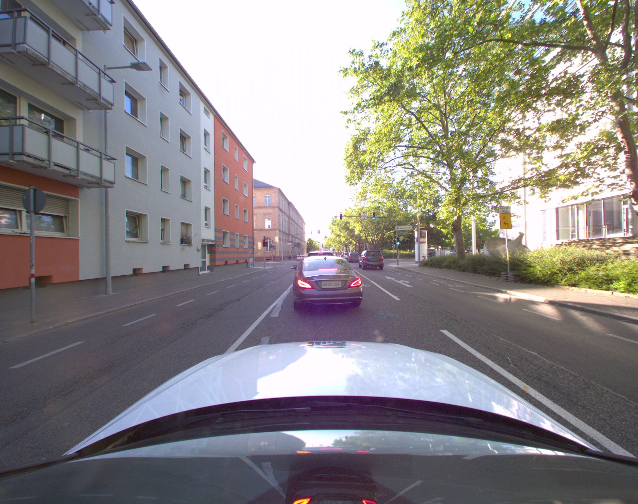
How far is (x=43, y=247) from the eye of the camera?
7158mm

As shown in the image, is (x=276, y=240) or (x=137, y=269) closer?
(x=137, y=269)

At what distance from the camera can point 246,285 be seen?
12.0 metres

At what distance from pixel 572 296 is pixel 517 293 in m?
1.40

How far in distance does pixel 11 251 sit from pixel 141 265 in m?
4.58

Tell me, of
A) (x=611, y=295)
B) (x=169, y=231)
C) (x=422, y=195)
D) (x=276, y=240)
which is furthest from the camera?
(x=276, y=240)

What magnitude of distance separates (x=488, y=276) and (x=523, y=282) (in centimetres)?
254

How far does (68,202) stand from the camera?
323 inches

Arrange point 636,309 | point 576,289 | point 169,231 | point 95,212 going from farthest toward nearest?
point 169,231, point 95,212, point 576,289, point 636,309

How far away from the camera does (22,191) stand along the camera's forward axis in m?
6.95

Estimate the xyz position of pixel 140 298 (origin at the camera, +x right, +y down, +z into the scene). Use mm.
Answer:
(-6653, 1705, 8672)

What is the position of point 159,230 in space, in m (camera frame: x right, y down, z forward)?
(-8.37, -1.01, 12.18)

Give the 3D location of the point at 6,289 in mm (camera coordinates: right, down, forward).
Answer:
(-8600, 1047, 6479)

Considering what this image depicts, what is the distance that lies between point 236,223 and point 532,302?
2171 centimetres

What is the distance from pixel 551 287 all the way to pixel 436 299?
17.0 ft

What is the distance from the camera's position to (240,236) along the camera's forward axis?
77.6 ft

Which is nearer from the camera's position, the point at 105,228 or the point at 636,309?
the point at 636,309

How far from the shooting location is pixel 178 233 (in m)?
13.7

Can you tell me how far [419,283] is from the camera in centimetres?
1157

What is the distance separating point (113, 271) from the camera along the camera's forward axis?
9589 mm

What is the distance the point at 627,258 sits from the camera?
836 cm

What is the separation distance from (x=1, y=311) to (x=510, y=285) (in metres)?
16.8

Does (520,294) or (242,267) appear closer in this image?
(520,294)
